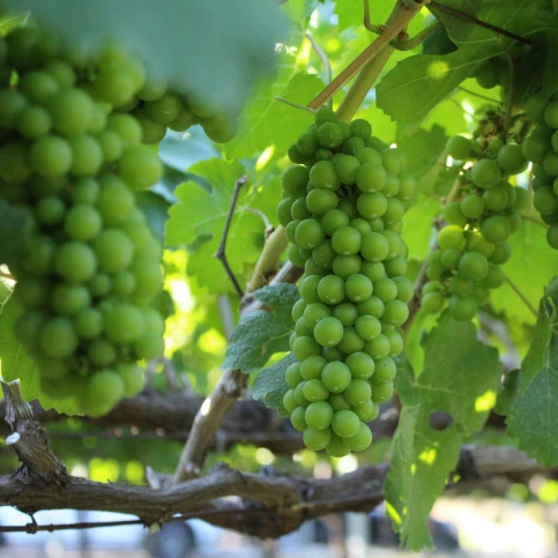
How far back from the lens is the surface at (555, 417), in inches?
About 27.0 in from the camera.

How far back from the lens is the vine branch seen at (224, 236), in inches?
About 29.0 in from the camera.

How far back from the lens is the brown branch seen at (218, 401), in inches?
About 29.1 in from the camera.

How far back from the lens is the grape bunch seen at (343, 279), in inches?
About 21.2 in from the camera.

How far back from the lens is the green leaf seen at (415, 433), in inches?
About 29.7 in from the camera.

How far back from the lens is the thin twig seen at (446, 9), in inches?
About 23.9 in from the camera.

